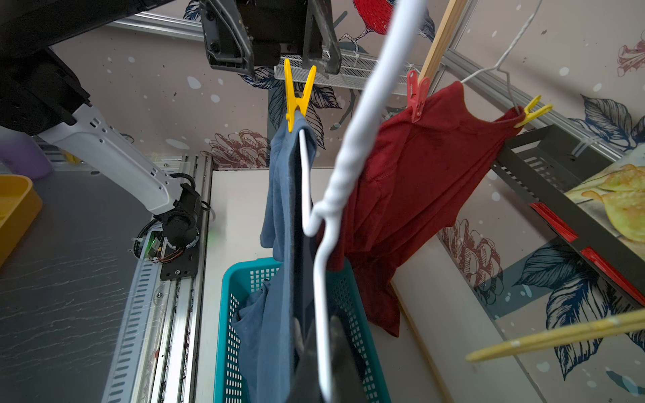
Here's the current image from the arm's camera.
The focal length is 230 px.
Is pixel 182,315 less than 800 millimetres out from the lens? Yes.
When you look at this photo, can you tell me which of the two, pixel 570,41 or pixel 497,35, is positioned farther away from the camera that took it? Pixel 497,35.
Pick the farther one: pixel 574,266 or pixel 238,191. Pixel 238,191.
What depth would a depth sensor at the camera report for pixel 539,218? 547 millimetres.
